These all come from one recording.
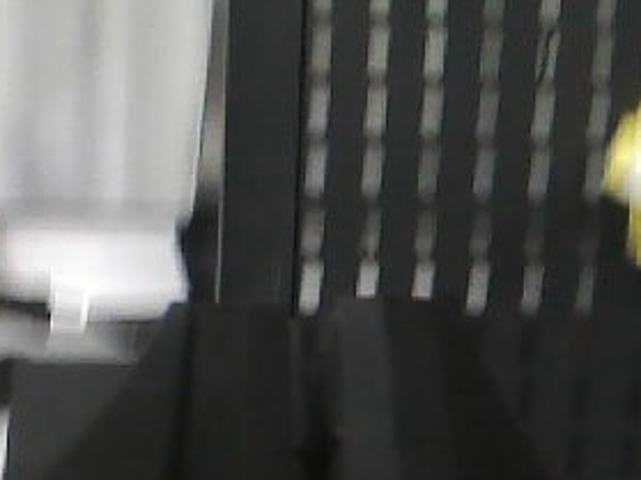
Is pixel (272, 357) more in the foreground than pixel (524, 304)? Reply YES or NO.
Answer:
YES
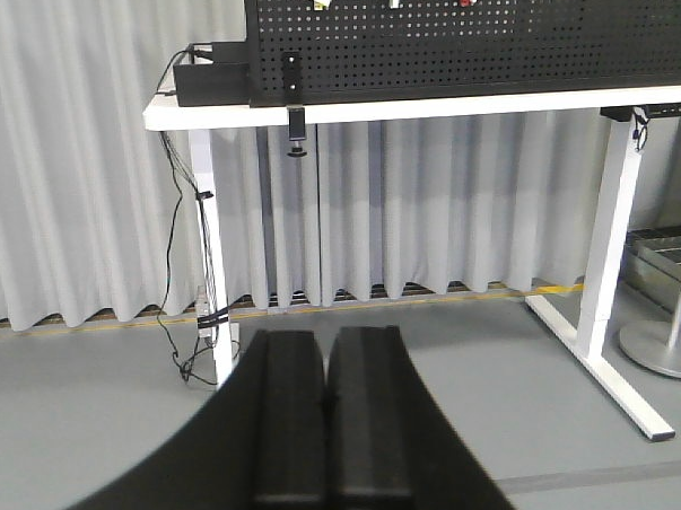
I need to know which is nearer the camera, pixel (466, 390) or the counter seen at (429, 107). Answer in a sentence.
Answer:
Comparing pixel (466, 390) with the counter seen at (429, 107), the nearer to the camera is the counter seen at (429, 107).
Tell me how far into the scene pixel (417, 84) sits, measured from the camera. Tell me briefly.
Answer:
The depth at pixel (417, 84) is 99.3 cm.
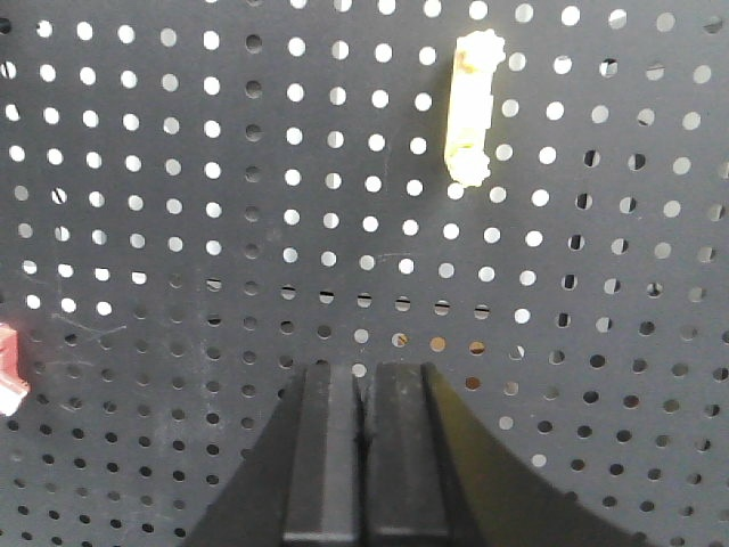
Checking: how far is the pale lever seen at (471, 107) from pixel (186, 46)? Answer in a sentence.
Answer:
The distance separating the pale lever seen at (471, 107) and pixel (186, 46) is roughly 11.0 cm.
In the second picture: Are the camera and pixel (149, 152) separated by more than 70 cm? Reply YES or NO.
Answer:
YES
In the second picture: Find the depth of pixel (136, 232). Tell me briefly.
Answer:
The distance from the camera to pixel (136, 232) is 180.9 cm.
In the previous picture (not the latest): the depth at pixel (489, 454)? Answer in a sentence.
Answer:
The estimated depth of pixel (489, 454) from the camera is 138.2 cm.
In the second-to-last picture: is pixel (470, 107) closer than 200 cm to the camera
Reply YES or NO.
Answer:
YES
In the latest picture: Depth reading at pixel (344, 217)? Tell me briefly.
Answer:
The range from the camera to pixel (344, 217) is 22.6 cm.
